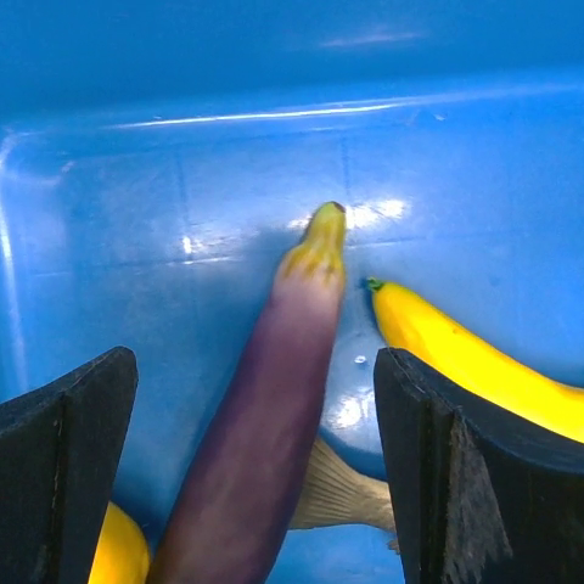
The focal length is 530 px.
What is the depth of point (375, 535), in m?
0.252
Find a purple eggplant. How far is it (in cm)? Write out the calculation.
Location: (237, 499)
Edge pixels: (228, 388), (319, 423)
Span in the image = sqrt((319 - 228)^2 + (423 - 388)^2) = 97 px
Real span: about 3.9 cm
Distance from the camera = focal length * real span / span in the image = 530 * 3.9 / 97 = 21.3 cm
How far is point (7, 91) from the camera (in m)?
0.201
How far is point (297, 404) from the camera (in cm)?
20.7
